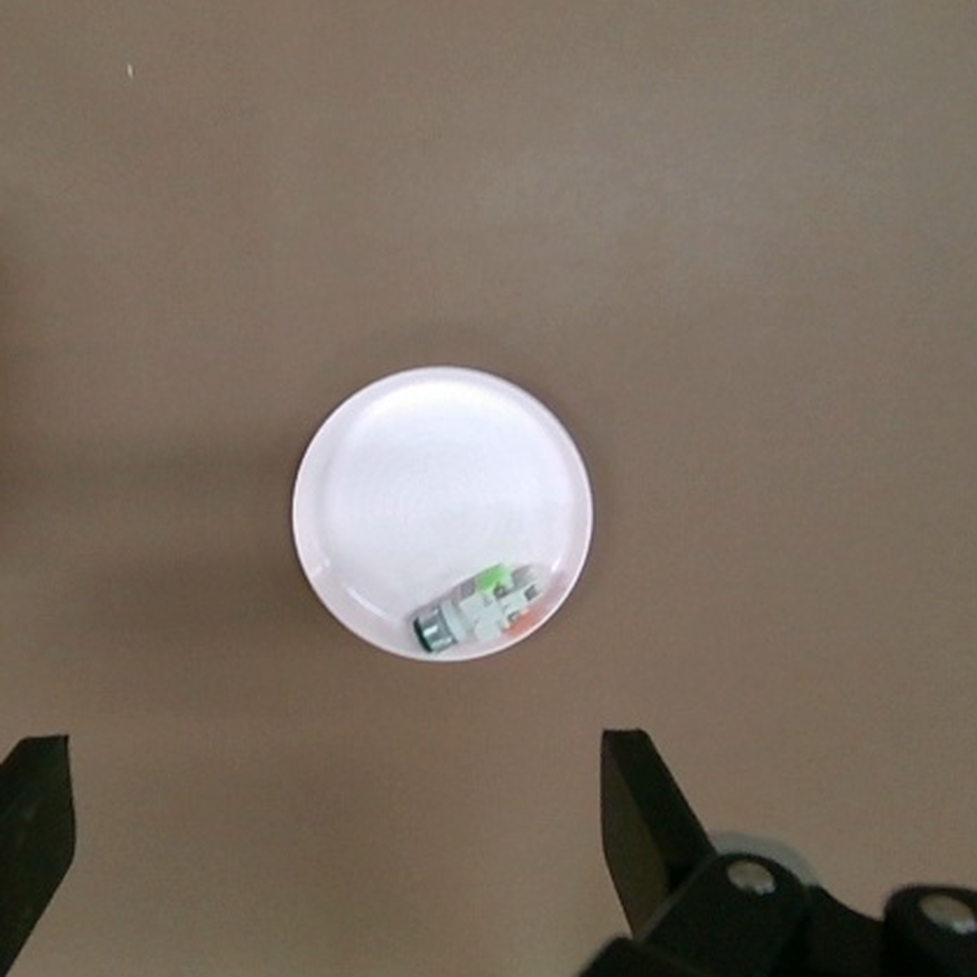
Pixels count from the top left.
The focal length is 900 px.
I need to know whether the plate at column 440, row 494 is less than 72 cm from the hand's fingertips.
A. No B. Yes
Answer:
B
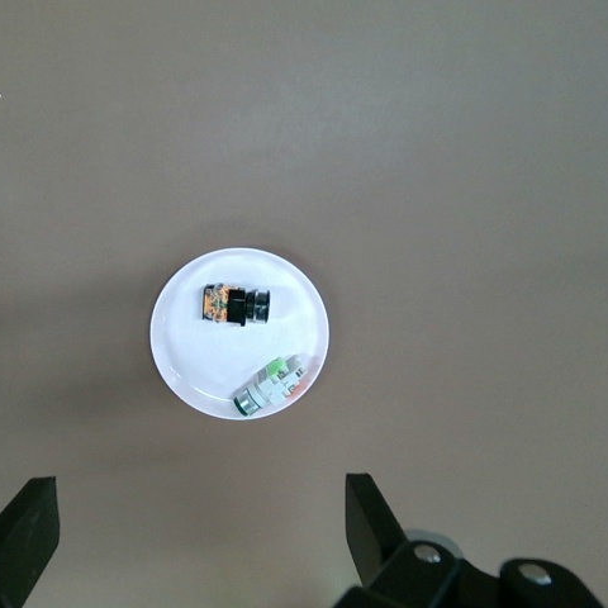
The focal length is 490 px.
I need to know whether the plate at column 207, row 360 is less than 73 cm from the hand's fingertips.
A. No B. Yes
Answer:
B
